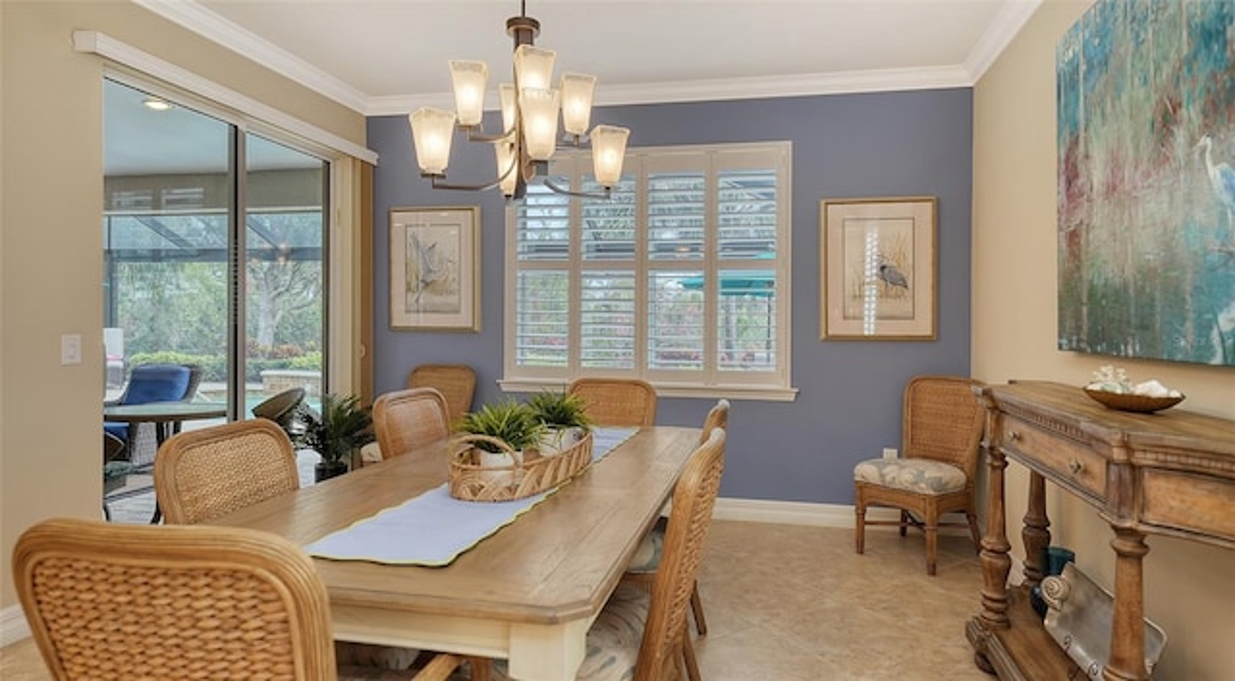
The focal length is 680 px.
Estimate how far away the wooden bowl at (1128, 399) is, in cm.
169.6
